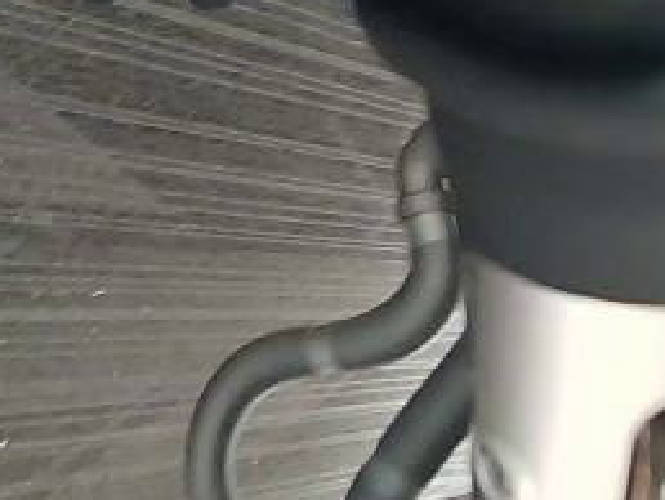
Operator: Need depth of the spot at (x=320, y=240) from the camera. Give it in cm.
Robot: ~104.9 cm
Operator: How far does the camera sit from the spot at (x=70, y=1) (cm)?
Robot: ~69.4 cm
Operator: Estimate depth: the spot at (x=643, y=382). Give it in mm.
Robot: ~80 mm
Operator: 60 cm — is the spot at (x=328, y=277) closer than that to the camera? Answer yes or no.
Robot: no
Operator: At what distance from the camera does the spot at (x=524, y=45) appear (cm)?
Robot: ~6.4 cm
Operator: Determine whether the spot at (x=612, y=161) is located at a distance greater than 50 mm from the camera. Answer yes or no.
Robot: yes
